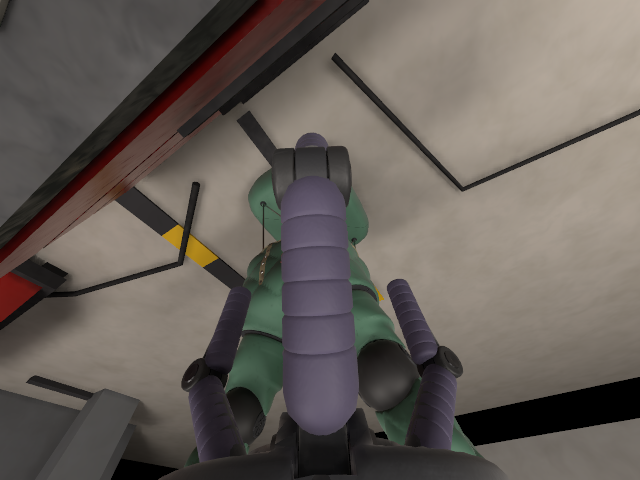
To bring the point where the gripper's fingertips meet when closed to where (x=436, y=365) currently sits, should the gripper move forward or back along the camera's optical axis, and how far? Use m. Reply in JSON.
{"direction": "back", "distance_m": 0.027}

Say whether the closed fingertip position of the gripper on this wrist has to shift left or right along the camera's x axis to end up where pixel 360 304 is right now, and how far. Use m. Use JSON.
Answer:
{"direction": "right", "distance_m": 0.088}

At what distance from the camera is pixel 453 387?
0.320 feet

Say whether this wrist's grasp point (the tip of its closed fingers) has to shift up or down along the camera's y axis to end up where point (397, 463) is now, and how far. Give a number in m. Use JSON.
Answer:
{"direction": "down", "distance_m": 0.024}

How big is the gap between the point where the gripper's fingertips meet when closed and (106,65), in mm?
217

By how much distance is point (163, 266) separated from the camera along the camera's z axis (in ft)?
4.70

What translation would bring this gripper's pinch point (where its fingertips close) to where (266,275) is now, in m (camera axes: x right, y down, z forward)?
(-0.142, 0.088, 0.491)

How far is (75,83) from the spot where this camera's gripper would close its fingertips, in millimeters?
236

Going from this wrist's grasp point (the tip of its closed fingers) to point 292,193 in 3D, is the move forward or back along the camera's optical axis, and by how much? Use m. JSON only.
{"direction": "back", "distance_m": 0.088}

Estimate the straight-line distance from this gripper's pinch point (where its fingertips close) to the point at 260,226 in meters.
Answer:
1.23

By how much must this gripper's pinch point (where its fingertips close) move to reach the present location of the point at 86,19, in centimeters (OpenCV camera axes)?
(-16.0, -16.0, 2.8)

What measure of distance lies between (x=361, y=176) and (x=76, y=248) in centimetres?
168.8

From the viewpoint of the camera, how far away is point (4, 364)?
2.11 metres

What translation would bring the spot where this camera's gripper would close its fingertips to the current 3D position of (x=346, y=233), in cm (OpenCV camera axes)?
(0.7, -0.9, -8.7)

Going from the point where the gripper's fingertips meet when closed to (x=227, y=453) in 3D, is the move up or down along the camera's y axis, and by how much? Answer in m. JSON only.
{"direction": "down", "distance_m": 0.061}

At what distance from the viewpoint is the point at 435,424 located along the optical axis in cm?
8.1

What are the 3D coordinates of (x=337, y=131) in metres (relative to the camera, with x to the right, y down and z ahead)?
(0.077, -0.480, 1.025)

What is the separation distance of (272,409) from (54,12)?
3.71 metres

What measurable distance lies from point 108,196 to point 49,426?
3737mm

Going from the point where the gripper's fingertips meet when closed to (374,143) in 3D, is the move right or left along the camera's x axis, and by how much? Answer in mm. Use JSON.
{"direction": "right", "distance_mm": 251}
